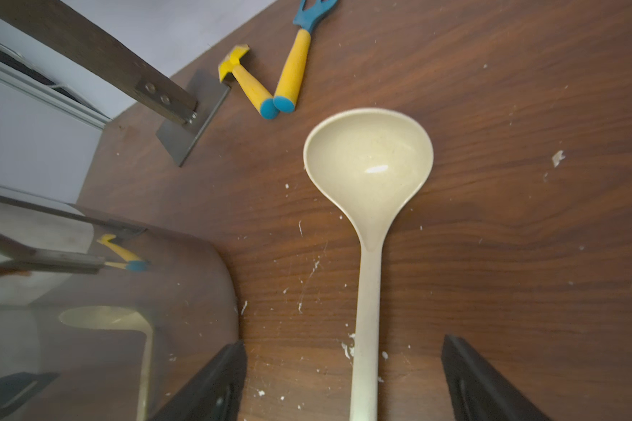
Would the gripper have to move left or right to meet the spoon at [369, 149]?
Right!

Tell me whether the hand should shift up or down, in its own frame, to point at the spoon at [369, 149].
Go up.

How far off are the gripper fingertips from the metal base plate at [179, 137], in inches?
Something like 17.7 in.

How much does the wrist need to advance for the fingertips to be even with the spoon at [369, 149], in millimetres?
123 mm from the fingertips.

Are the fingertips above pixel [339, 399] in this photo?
Yes.

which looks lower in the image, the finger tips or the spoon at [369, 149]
The finger tips are lower in the image.

